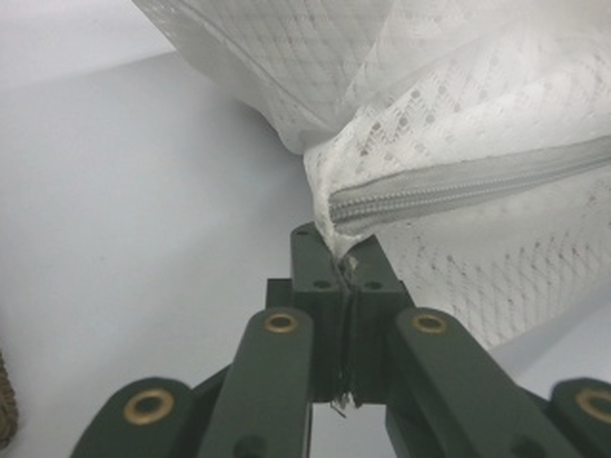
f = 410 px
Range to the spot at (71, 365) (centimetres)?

13.3 cm

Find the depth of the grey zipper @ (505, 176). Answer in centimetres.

12.7 cm

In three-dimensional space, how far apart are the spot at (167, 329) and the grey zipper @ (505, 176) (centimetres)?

12.3 cm

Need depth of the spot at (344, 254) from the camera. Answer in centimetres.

9.8 cm

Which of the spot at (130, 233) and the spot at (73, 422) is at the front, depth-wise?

the spot at (73, 422)

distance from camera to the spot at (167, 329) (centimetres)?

14.6 cm

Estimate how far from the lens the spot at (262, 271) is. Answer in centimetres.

16.6 cm

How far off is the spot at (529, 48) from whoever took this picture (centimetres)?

12.3 cm

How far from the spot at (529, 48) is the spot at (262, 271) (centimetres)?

11.8 cm

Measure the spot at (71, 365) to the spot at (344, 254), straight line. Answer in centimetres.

10.1 cm

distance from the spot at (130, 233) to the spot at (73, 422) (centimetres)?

7.3 cm

